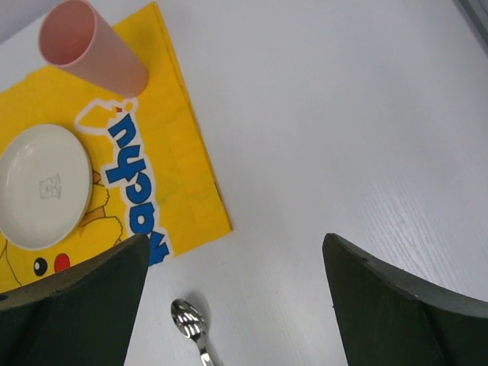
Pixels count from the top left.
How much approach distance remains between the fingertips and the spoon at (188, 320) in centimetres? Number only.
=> 5.6
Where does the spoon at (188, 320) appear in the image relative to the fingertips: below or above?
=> below
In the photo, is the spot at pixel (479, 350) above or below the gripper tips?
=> below
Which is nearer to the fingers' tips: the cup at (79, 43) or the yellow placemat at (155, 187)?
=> yellow placemat
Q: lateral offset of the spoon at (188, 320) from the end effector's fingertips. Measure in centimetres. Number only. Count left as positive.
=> +6.5
